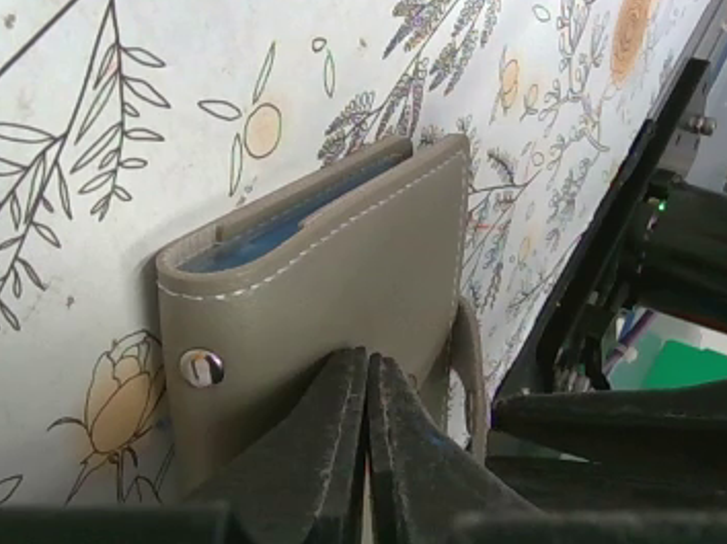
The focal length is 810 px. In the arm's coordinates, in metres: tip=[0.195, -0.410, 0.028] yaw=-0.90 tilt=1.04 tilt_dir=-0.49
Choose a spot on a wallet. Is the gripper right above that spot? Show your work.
Wallet: pixel (343, 259)
Spot straight below the gripper: (293, 342)
Offset right in the picture ≈ -0.003 m
Offset up in the picture ≈ 0.024 m
Picture right, in the arm's axes = (cos(yaw), sin(yaw)) = (cos(-0.90), sin(-0.90)) = (0.622, -0.783)
Picture up, in the arm's axes = (-sin(yaw), cos(yaw)) = (0.783, 0.622)
Move = offset right × picture right + offset up × picture up = -0.003 × (0.622, -0.783) + 0.024 × (0.783, 0.622) = (0.017, 0.017) m
Target = tip + move = (0.195, -0.410) + (0.017, 0.017) = (0.212, -0.393) m
Length of the move = √(0.017² + 0.017²) = 0.024 m
Lined up (within 0.02 m)? 0.024 ≥ 0.02, so no
